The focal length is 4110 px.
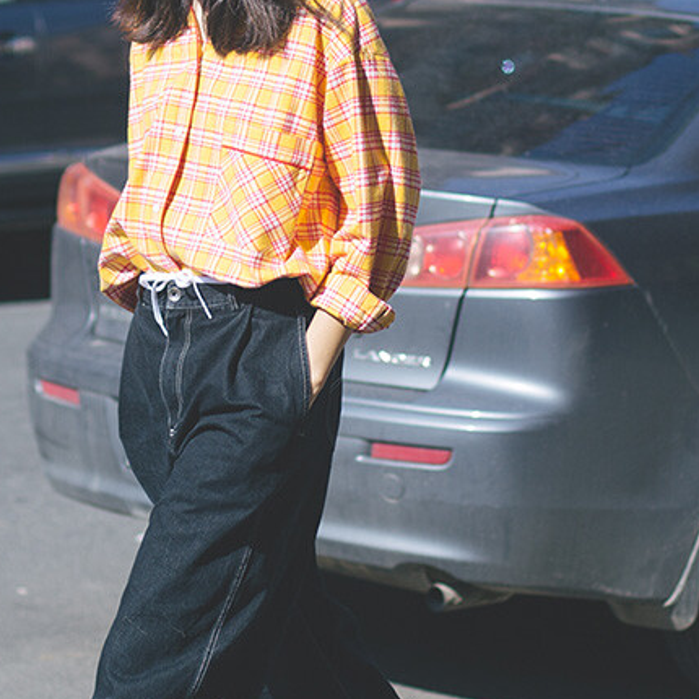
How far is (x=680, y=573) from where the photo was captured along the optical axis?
28.5 ft

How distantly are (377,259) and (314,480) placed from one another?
0.33 meters

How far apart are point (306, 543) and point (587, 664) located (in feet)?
14.5

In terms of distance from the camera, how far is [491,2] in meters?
10.5

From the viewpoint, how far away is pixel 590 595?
8.63m

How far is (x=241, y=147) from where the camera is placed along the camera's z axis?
18.4 feet

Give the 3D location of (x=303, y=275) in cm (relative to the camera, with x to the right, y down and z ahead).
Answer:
(-6, -10, 560)

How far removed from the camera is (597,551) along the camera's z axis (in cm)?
850

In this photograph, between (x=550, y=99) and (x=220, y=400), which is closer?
(x=220, y=400)

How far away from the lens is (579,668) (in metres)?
10.1

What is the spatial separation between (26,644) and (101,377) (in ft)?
3.10

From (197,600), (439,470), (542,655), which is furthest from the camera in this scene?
(542,655)

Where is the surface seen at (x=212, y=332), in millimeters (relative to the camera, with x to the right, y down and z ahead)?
(-187, -23, 5596)

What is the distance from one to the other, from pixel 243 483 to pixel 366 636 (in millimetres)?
4953

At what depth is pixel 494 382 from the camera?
332 inches

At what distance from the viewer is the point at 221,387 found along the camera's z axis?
5.56 m

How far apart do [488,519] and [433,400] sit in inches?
11.5

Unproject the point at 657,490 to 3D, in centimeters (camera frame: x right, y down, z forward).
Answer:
(64, 29, 856)

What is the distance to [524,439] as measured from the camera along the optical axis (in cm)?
834

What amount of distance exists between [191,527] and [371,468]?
3.10 m

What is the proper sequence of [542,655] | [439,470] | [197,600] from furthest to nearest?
[542,655] > [439,470] > [197,600]

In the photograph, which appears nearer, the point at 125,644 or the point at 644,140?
the point at 125,644

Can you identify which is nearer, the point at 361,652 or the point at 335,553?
the point at 361,652
